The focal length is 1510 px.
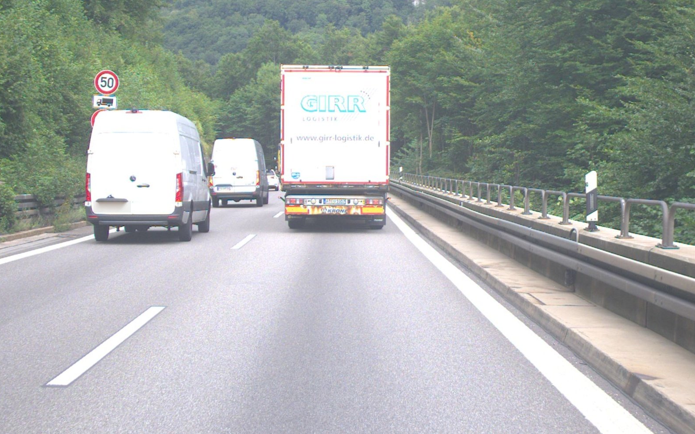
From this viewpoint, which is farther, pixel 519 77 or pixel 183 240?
pixel 519 77

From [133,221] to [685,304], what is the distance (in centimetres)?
1836

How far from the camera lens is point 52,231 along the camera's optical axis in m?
32.6

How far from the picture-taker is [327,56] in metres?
34.3

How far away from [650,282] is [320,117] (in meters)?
21.5

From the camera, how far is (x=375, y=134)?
3439cm

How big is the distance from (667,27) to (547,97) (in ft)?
23.4

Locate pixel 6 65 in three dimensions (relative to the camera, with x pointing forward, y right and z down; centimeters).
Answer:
(3256, -736, -325)

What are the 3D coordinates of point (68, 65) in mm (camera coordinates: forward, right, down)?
(44473, -8244, -4446)

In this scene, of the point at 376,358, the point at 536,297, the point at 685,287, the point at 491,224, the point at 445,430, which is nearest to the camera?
the point at 445,430

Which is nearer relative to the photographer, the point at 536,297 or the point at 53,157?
the point at 536,297

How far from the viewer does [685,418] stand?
8.88m

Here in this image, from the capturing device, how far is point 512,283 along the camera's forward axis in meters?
18.9

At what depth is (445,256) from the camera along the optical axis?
86.7 ft

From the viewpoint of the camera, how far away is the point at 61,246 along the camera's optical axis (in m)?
28.5

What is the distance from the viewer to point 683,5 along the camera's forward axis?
149ft

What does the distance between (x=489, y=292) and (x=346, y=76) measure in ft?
52.4

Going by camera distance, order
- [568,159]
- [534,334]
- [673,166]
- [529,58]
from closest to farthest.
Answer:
[534,334] < [673,166] < [568,159] < [529,58]

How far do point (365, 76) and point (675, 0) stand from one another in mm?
14643

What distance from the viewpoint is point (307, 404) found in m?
9.97

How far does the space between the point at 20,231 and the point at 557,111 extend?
3210 cm

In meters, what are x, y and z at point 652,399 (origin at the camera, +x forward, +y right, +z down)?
(9.81, 1.98, 1.18)

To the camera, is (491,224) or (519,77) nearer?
(491,224)
